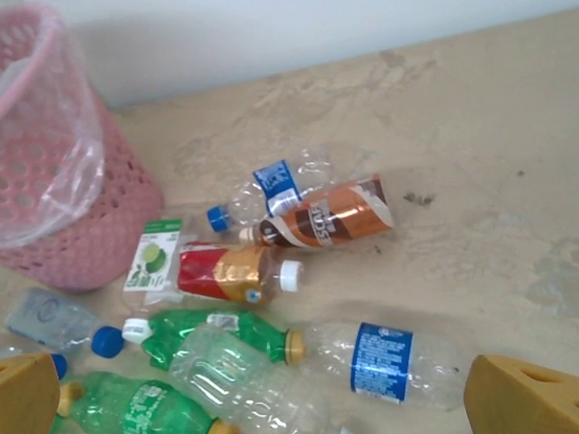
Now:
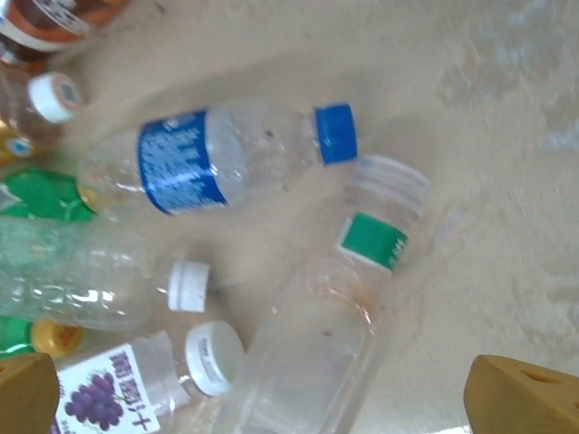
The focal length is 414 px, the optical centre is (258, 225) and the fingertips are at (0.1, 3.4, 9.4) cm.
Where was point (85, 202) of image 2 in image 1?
[285, 351]
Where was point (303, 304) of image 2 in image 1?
out of view
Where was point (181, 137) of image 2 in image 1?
[391, 344]
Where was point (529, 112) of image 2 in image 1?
out of view
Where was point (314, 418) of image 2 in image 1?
out of view
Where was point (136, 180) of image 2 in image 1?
[348, 358]
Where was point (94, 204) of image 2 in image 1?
[296, 357]
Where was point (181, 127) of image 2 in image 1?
[391, 337]
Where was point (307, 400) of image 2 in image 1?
out of view
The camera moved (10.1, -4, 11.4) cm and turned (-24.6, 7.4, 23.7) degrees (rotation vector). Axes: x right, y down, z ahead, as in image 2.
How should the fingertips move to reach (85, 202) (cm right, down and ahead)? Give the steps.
Same point in image 1: (285, 351)
Lens distortion: small
Without the rotation = (285, 351) rotated by (24.6, -7.4, -23.7) degrees = (243, 164)
Disparity in x = 243 - 85 = 158 px
Pixels from centre = 243 - 258 = -15 px
Depth = (focal length · move right - pixels from centre · move ahead) / disparity = (414 · 10.1 - (-15) · 11.4) / 158 = (4181.4 - (-171)) / 158 = 4352.4 / 158 = 27.5 cm
Right of the camera = (x - centre x) · depth / focal length = (85 - 258) · 27.5 / 414 = -11.5 cm
Down from the camera = (y - centre y) · depth / focal length = (202 - 225) · 27.5 / 414 = -1.5 cm
Offset = (right, down, depth) - fingertips = (-11.5, -1.5, 27.5) - (0.1, 3.4, 9.4) = (-11.6, -4.9, 18.1) cm
Would the fingertips close on that exact spot? no
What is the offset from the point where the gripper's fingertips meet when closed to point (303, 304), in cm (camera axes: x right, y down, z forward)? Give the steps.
Same point in image 1: out of view, so can't triangulate
Depth ≈ 19.2 cm
Right of the camera = (x - centre x) · depth / focal length = (303 - 258) · 19.2 / 414 = 2.1 cm
Down from the camera = (y - centre y) · depth / focal length = (304 - 225) · 19.2 / 414 = 3.7 cm
Offset = (right, down, depth) - fingertips = (2.1, 3.7, 19.2) - (0.1, 3.4, 9.4) = (2.0, 0.3, 9.8) cm
Would the fingertips close on that exact spot? no
